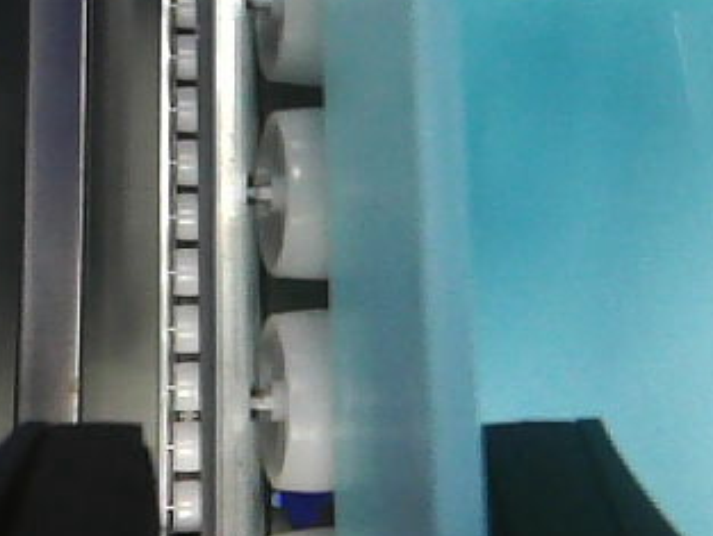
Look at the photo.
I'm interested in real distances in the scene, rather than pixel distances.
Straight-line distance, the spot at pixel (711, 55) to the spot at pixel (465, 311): 0.13m.
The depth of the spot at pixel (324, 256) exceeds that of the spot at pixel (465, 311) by 0.11m.
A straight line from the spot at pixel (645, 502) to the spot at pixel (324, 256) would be 0.12m long.
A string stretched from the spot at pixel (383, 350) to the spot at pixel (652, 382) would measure 0.10m.
